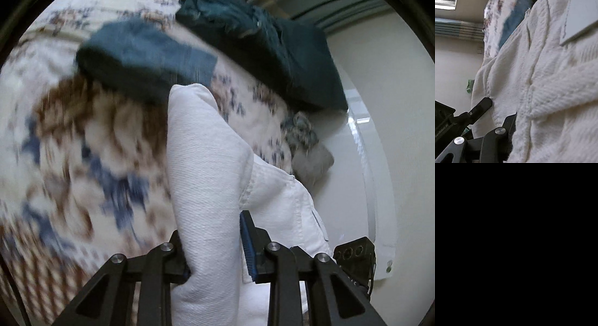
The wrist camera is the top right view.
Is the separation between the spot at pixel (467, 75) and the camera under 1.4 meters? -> No
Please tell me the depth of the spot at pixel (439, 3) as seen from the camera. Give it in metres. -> Approx. 1.84 meters
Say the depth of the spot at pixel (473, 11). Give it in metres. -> Approx. 1.91 meters
